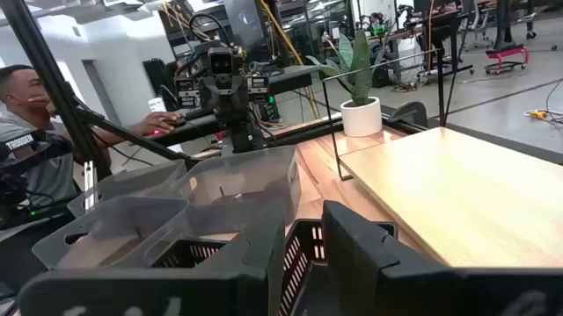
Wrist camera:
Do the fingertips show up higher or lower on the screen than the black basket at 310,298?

higher

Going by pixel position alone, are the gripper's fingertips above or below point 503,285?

above

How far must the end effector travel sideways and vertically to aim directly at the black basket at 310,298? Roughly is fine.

right: 2 centimetres, down: 19 centimetres

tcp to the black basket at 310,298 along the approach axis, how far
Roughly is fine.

approximately 13 centimetres

